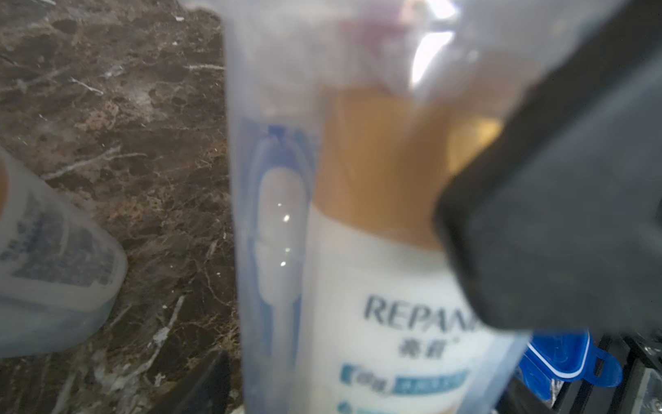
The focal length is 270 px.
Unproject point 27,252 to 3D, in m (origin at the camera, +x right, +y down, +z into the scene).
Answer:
(-0.109, 0.015, 0.106)

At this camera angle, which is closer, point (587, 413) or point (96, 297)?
point (96, 297)

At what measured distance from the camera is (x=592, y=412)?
0.220 m

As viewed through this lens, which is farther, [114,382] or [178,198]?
[178,198]

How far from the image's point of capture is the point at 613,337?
0.832ft

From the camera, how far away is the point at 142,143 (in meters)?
0.220

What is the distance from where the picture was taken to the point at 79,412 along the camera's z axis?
0.156m

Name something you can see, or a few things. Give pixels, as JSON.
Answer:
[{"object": "wrapped blue toothbrush", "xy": [273, 230]}, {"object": "gold-capped white bottle", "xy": [384, 306]}]

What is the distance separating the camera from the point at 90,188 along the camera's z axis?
0.656ft

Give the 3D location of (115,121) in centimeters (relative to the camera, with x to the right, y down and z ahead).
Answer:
(-16.5, -6.1, 22.2)

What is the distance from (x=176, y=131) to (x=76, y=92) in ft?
0.246

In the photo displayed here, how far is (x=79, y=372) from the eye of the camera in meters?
0.162

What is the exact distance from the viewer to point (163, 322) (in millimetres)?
180

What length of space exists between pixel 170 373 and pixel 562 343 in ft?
1.047

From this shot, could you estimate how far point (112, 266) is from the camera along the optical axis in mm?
165

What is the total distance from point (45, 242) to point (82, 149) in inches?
5.03

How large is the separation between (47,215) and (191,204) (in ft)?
0.318

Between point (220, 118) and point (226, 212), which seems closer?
point (226, 212)
